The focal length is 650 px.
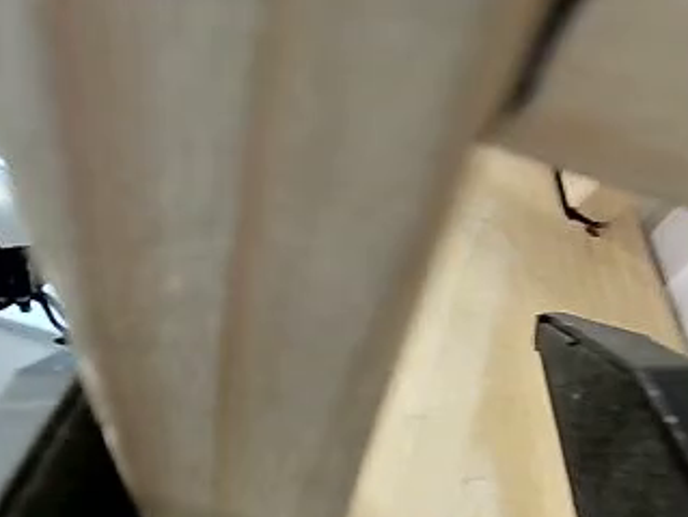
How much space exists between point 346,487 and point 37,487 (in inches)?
1.21

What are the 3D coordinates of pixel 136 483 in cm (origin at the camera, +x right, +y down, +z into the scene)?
(-2.2, 2.4, 6.7)

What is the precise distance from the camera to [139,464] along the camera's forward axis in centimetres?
6.4

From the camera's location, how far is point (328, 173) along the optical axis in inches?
1.67

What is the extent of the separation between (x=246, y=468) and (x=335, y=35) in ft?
0.144

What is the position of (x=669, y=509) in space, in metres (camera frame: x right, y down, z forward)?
(0.031, 0.024, 0.062)

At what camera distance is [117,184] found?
4.3 cm

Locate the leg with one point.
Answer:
[216, 184]

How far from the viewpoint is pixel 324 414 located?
6.0cm

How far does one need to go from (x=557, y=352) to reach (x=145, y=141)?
0.233 feet

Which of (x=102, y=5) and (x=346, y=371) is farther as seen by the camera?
(x=346, y=371)

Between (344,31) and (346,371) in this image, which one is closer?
(344,31)

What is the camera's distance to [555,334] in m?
0.096

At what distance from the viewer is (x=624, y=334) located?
9.0 cm

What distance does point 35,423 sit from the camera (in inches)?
2.58

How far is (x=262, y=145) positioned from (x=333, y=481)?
0.136 ft

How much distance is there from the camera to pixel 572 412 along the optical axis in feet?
0.284
